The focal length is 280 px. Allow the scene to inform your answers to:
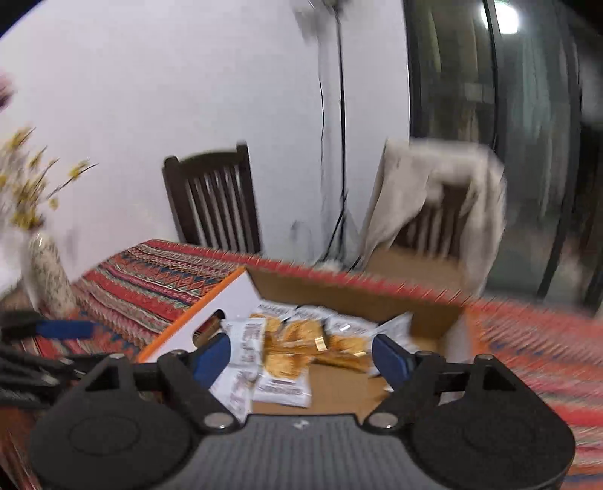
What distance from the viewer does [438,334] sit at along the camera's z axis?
34.2 centimetres

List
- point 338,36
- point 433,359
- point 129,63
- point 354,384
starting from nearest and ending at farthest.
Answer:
point 433,359 → point 354,384 → point 129,63 → point 338,36

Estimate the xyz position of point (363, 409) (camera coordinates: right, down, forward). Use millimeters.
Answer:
(66, 148, 271)

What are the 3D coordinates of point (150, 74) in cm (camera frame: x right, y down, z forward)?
(-45.1, -58.6, 58.2)

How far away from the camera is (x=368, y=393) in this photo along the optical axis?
29.0 cm

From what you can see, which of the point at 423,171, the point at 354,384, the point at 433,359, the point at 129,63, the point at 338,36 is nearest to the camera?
the point at 433,359

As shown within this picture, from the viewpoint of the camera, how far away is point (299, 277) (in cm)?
39.6

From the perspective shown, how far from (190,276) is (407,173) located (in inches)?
33.53

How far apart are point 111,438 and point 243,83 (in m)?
1.217

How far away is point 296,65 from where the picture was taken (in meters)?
1.185

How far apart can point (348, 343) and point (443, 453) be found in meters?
0.304

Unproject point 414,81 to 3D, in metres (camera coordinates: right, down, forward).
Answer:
(0.676, -1.157, 1.308)

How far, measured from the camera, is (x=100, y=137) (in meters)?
0.521

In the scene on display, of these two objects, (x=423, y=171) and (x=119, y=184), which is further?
(x=423, y=171)

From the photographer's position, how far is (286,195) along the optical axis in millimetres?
1386

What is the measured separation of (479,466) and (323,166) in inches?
67.04

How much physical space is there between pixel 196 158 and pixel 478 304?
0.875 meters

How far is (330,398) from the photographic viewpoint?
28.8cm

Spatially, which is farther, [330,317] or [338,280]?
[338,280]

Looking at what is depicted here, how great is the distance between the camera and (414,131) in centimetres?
147.7

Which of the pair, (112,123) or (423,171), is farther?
(423,171)

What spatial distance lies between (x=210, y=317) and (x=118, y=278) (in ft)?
1.193

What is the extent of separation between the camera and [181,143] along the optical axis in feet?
2.528
